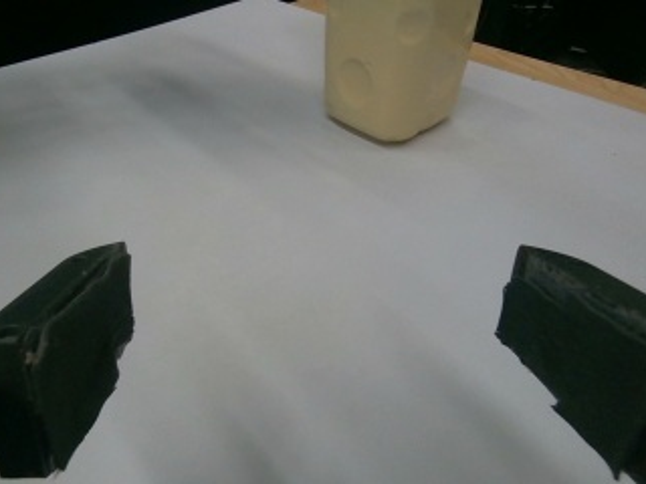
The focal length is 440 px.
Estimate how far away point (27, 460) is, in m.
0.064
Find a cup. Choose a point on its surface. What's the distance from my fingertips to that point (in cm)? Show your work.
Where the fingertips would meet: pixel (306, 267), depth ≈ 11.2 cm
Cup: pixel (398, 65), depth ≈ 27.5 cm
Ahead = object depth − fingertip depth = 27.5 − 11.2 = 16.3 cm
Right of the fingertips ≈ 7.1 cm
Down from the fingertips ≈ -11.7 cm
Straight-line distance = √(ahead² + right² + down²) = √(16.3² + 7.1² + (-11.7)²) = 21.3 cm
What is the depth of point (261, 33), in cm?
50.9
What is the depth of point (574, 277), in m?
0.071
